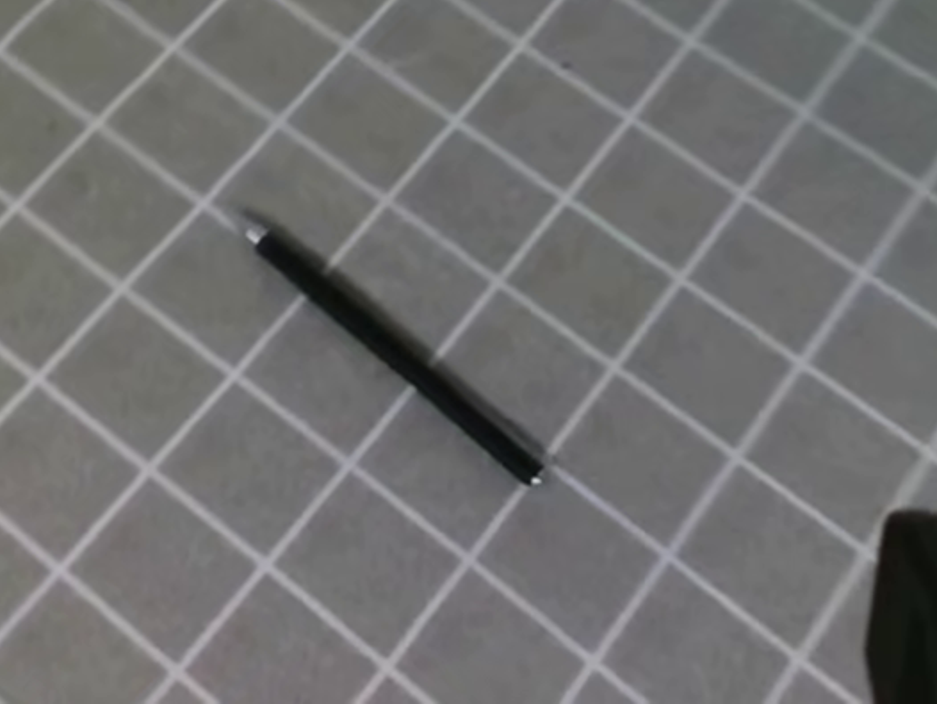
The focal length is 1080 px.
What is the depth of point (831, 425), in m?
0.377
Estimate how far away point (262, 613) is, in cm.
33.7
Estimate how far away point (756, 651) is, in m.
0.350
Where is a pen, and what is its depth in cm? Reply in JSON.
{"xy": [394, 353], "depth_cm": 36.4}
